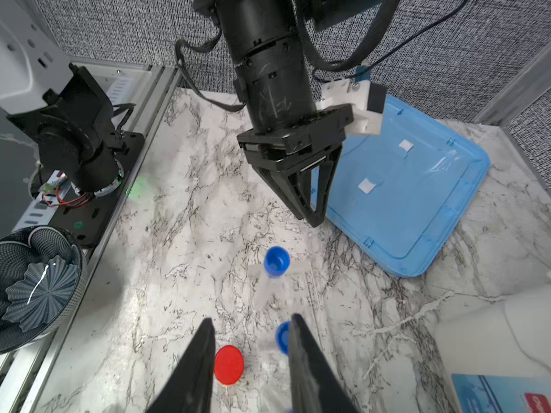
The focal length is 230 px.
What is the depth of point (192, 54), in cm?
51.0
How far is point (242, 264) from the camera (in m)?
0.30
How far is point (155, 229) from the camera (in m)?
0.32
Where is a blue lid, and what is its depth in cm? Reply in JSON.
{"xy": [276, 258], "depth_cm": 14.6}
